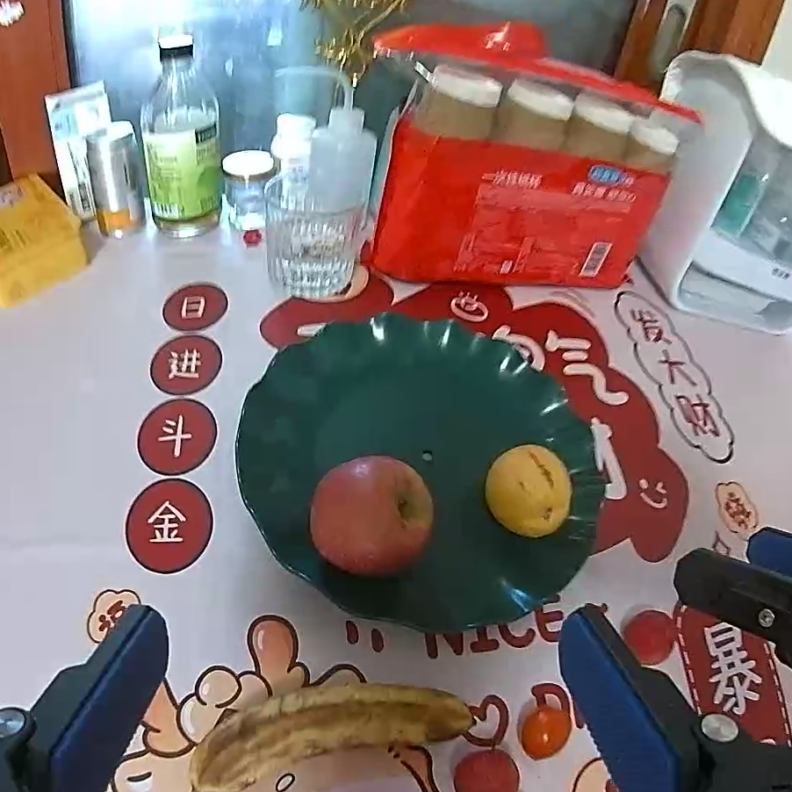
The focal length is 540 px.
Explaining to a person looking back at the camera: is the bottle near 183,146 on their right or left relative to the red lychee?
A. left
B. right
B
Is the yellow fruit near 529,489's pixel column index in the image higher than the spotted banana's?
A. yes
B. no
A
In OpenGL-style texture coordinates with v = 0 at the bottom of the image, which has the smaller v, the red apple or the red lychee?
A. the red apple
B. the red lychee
B
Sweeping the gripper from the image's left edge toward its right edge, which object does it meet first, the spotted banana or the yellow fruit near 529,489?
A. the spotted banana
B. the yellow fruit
A
